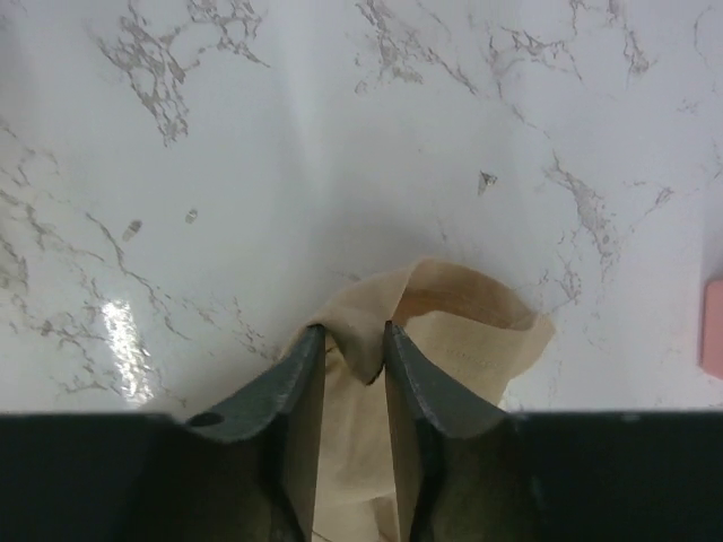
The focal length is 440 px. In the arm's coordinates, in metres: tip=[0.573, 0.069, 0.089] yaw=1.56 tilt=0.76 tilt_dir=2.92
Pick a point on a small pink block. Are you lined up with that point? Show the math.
Small pink block: at (712, 344)
Going straight down, the gripper lands at: (349, 328)
Gap right in the picture ~ 0.232 m
Gap up in the picture ~ -0.037 m
Picture right, in the arm's axes = (cos(yaw), sin(yaw)) = (cos(1.56), sin(1.56)) = (0.011, 1.000)
Picture up, in the arm's axes = (-sin(yaw), cos(yaw)) = (-1.000, 0.011)
Move = gap right * picture right + gap up * picture up = 0.232 * (0.011, 1.000) + (-0.037) * (-1.000, 0.011) = (0.040, 0.232) m
Goal = tip + move = (0.573, 0.069) + (0.040, 0.232) = (0.613, 0.301) m
Distance to move = sqrt(0.040**2 + 0.232**2) = 0.235 m
Lined up (within 0.02 m)? 0.235 >= 0.02, so no
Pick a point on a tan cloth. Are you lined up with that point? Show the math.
Tan cloth: at (460, 330)
Going straight down, the gripper lands at: (349, 328)
Gap right in the picture ~ 0.056 m
Gap up in the picture ~ -0.011 m
Picture right, in the arm's axes = (cos(yaw), sin(yaw)) = (cos(1.56), sin(1.56)) = (0.011, 1.000)
Picture up, in the arm's axes = (-sin(yaw), cos(yaw)) = (-1.000, 0.011)
Move = gap right * picture right + gap up * picture up = 0.056 * (0.011, 1.000) + (-0.011) * (-1.000, 0.011) = (0.012, 0.056) m
Goal = tip + move = (0.573, 0.069) + (0.012, 0.056) = (0.585, 0.125) m
Distance to move = sqrt(0.012**2 + 0.056**2) = 0.057 m
Lined up (within 0.02 m)? 0.057 >= 0.02, so no
